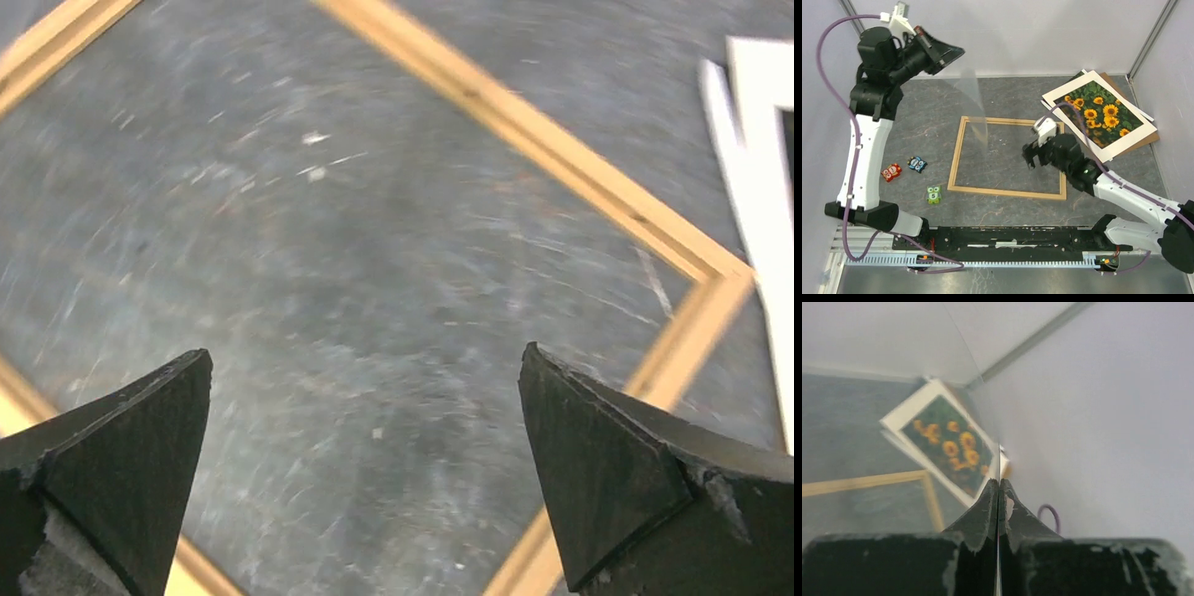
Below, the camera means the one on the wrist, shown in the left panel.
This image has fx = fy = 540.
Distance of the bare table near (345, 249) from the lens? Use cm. Maybe 31.8 cm.
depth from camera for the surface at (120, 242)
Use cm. I'd say 30.7 cm.
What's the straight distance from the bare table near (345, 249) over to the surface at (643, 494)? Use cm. Roughly 25.1 cm.
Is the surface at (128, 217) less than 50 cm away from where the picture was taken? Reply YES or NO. YES.
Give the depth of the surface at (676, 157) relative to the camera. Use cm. Its depth is about 35.4 cm.
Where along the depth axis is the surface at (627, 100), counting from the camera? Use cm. Maybe 36.2 cm.
